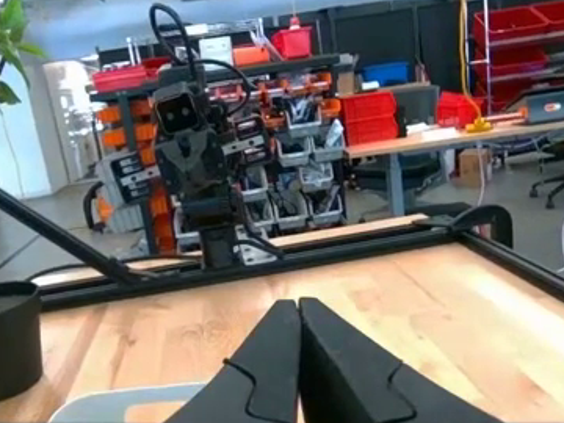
Input: Check whether the distance from the camera to pixel x=375, y=27 is below 600 centimeters. (yes/no)
Output: Yes.
Input: Please determine whether pixel x=436, y=199 is closer to the camera than pixel x=66, y=44. (yes/no)
Output: Yes.
Input: distance camera pixel x=550, y=66
Round it.
Output: 325 centimeters.
Input: Does the camera see pixel x=121, y=303 from a shorter distance than pixel x=403, y=383? (yes/no)
Output: No.
Input: In this picture, how far from the camera is pixel x=550, y=257? Round it.
Output: 219 centimeters.
